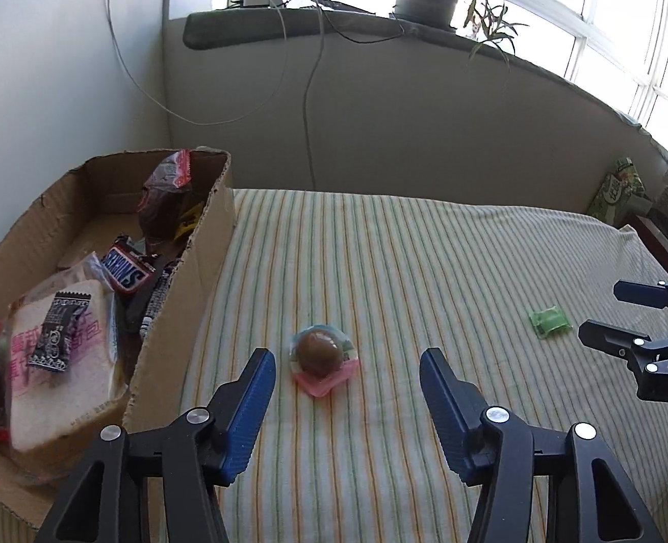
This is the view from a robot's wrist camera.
Query: Which object lies further away from the lens, the striped cloth located at x=406, y=260 or the jelly cup located at x=323, y=357? Format: JSON
Result: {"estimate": "striped cloth"}
Query: How far is point x=451, y=285 away from the striped cloth located at x=406, y=260? (Unit: cm) Format: JSON
Result: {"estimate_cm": 4.1}
Query: Find the depth of point x=185, y=333. (Unit: cm) Format: JSON
Result: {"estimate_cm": 15.1}
Query: In terms of distance from the camera, does point x=451, y=285 exceed point x=129, y=409? Format: JSON
Result: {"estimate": true}
